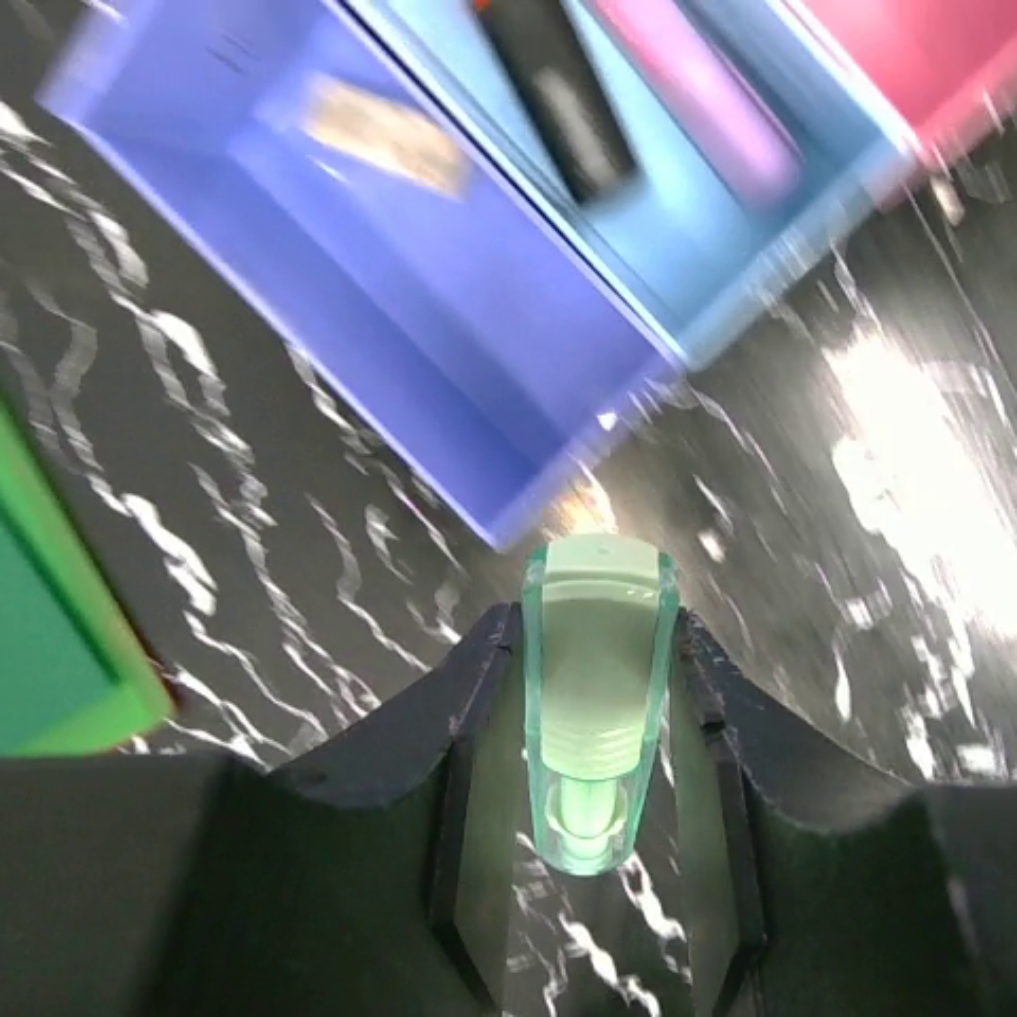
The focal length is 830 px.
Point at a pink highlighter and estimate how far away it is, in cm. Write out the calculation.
Position in the image: (710, 100)
Edge pixels: (670, 110), (728, 64)
Size in pixels = √((728 − 670)² + (110 − 64)²) = 74 px
Real size ≈ 2.2 cm
Depth = focal length × real size / size in pixels = 830 × 2.2 / 74 = 24.7 cm
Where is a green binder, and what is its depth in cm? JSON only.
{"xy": [43, 672], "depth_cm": 33.0}
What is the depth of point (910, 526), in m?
0.286
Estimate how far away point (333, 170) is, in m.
0.282
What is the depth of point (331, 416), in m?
0.306
